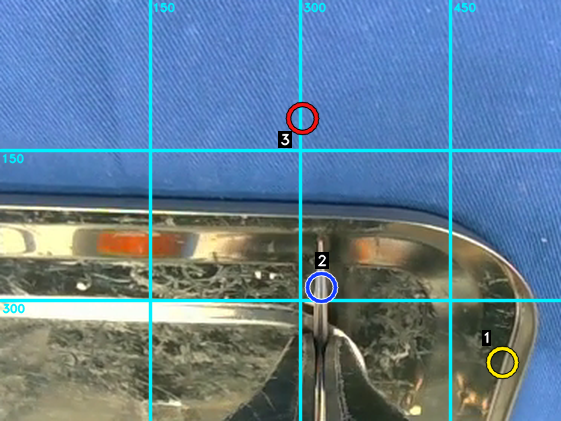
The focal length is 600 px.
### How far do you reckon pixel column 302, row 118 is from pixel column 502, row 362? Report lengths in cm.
~7.7cm

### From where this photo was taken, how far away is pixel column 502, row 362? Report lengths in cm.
~13.7cm

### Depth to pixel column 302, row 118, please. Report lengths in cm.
~11.1cm

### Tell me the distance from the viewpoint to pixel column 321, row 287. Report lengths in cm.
~13.0cm

